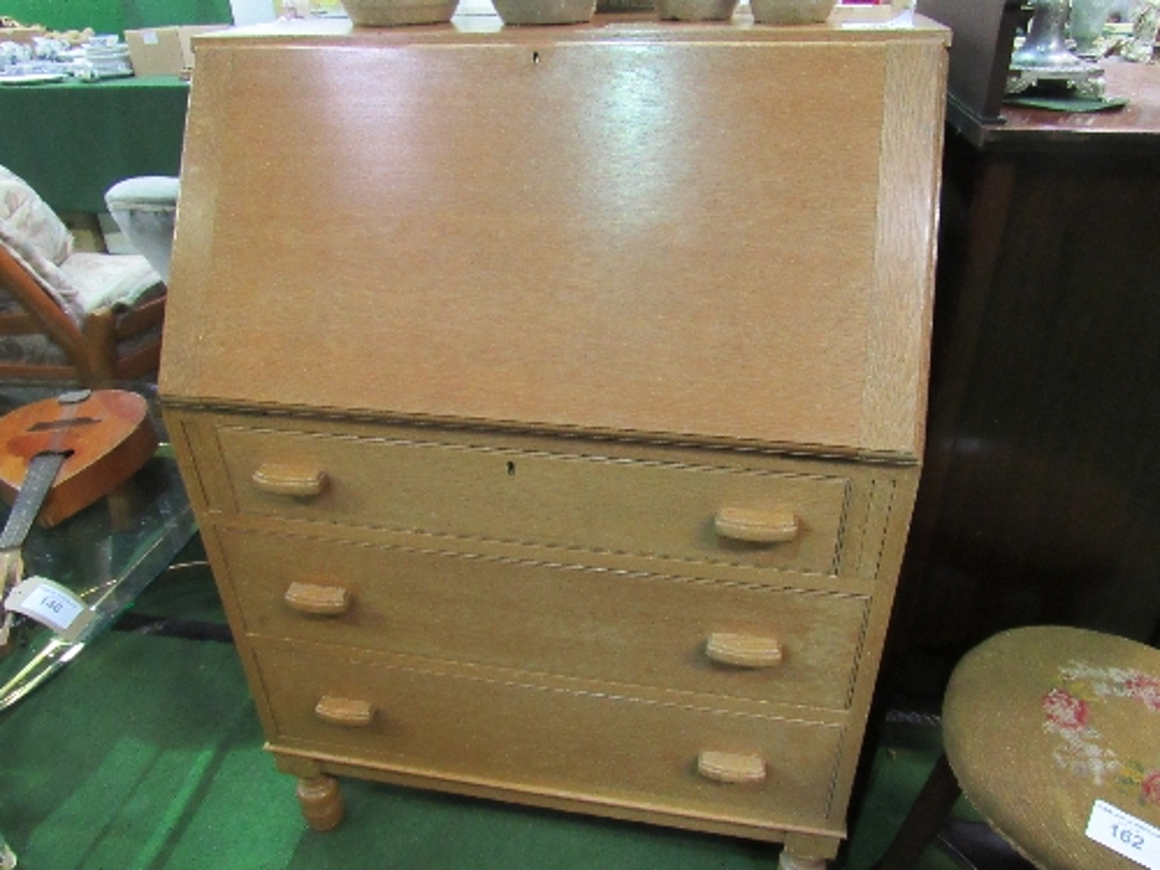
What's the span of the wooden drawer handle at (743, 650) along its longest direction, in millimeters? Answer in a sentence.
The actual length of the wooden drawer handle at (743, 650) is close to 84 mm.
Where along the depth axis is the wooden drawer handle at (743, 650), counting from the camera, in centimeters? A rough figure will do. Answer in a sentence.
The wooden drawer handle at (743, 650) appears at a camera distance of 113 cm.
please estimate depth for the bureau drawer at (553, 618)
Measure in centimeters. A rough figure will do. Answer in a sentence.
Seen from the camera, the bureau drawer at (553, 618) lies at a depth of 120 cm.
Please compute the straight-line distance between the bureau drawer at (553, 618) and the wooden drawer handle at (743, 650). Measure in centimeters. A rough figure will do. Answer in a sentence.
distance from the bureau drawer at (553, 618) to the wooden drawer handle at (743, 650) is roughly 23 cm
